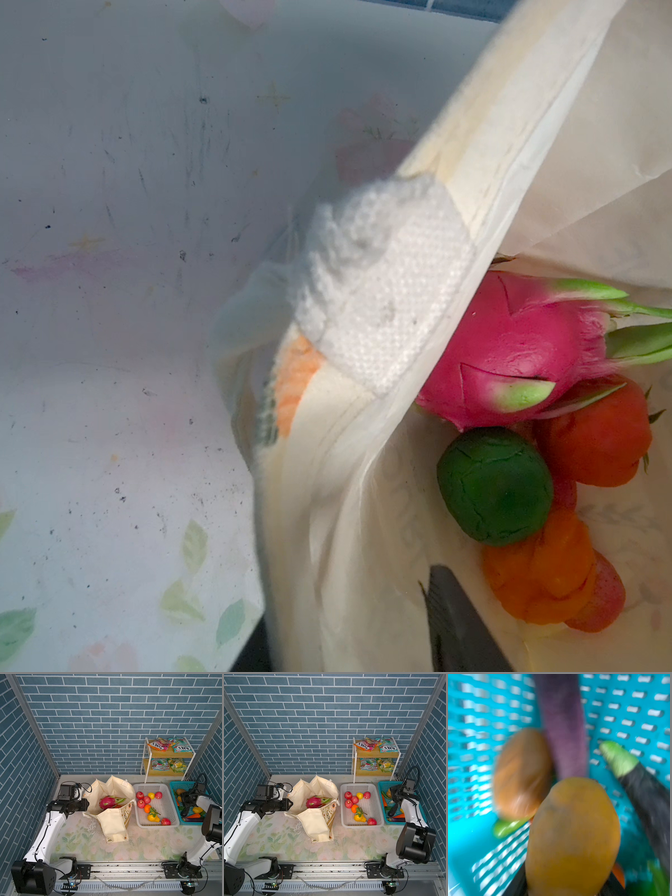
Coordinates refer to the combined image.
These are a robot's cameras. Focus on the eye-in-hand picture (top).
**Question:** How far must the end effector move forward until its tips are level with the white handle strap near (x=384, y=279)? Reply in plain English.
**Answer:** The gripper's remaining advance to be level with the white handle strap near (x=384, y=279) is 0.5cm.

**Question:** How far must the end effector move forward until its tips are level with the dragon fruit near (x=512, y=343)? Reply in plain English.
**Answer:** The gripper's remaining advance to be level with the dragon fruit near (x=512, y=343) is 10.4cm.

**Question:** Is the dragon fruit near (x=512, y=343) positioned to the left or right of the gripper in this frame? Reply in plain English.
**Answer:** To line up with the dragon fruit near (x=512, y=343), the gripper must shift right.

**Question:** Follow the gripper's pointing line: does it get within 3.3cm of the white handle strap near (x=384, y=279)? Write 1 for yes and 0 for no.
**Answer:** 0

